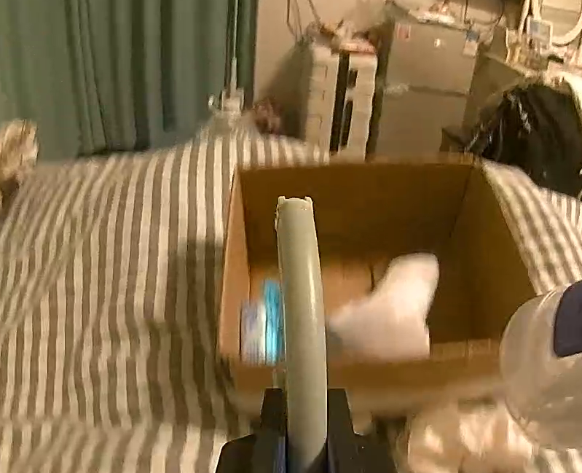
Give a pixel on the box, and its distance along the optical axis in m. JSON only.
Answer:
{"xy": [486, 366], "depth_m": 0.266}

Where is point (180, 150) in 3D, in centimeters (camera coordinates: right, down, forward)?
(-13.2, -10.5, 52.1)

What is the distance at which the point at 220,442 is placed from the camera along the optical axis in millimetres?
269

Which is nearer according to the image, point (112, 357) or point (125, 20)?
point (112, 357)

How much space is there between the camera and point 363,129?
5.920 ft

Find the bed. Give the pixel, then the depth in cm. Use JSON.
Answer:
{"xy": [64, 315], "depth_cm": 37.4}

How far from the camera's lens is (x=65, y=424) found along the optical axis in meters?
0.297

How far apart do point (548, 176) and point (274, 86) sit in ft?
4.568

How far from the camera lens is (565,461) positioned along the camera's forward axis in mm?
232

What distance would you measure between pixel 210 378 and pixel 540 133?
1.167 m

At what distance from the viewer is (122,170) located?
0.606 metres

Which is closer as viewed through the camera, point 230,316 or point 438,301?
point 230,316

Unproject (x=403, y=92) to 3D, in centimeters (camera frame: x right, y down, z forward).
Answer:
(46.0, -60.6, 176.6)

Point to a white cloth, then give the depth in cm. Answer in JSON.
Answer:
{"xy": [457, 439], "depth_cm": 25.0}

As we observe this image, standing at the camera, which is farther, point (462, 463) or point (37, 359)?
point (37, 359)

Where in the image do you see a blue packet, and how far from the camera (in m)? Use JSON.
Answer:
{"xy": [256, 326], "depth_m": 0.329}

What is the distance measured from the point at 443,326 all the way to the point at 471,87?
193.1 centimetres

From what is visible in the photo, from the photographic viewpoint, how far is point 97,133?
213.1 cm

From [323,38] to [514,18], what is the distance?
1.007m

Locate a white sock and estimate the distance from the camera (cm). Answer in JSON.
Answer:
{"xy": [392, 312], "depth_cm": 32.5}

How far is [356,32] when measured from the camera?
72.74 inches

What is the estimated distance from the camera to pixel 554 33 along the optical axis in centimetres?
184.2

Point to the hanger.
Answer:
(301, 315)
